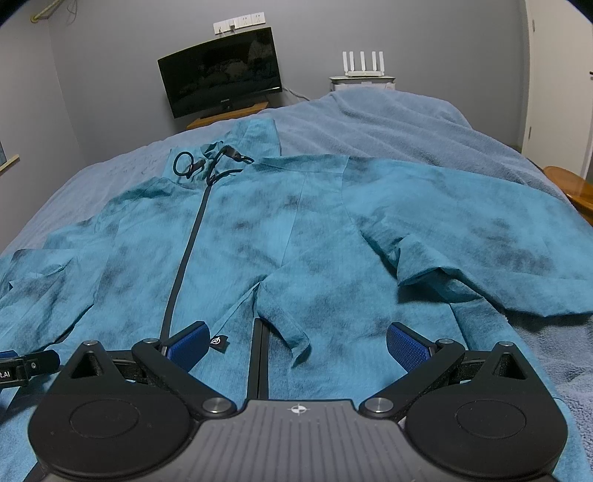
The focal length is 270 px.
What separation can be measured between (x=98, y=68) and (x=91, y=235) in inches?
83.44

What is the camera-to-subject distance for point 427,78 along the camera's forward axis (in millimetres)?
1641

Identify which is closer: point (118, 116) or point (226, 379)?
point (226, 379)

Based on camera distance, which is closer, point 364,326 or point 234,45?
point 364,326

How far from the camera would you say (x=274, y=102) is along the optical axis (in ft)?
5.776

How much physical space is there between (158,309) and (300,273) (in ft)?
0.493

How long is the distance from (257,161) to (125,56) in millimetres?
2014

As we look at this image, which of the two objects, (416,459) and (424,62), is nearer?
(416,459)

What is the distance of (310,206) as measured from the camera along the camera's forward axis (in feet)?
1.188

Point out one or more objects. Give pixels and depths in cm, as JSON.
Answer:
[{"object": "black monitor", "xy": [222, 74], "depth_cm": 146.3}]

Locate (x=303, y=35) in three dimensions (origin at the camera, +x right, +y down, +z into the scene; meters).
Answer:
(0.021, -1.501, 1.463)

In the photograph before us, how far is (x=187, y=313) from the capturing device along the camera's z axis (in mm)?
251

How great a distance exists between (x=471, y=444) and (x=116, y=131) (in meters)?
2.530

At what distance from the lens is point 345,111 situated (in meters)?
0.776

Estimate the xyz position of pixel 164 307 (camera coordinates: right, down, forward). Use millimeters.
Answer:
(-139, 50, 262)

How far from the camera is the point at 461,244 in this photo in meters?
0.264

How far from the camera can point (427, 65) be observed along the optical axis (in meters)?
1.571

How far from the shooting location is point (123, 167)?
31.45 inches
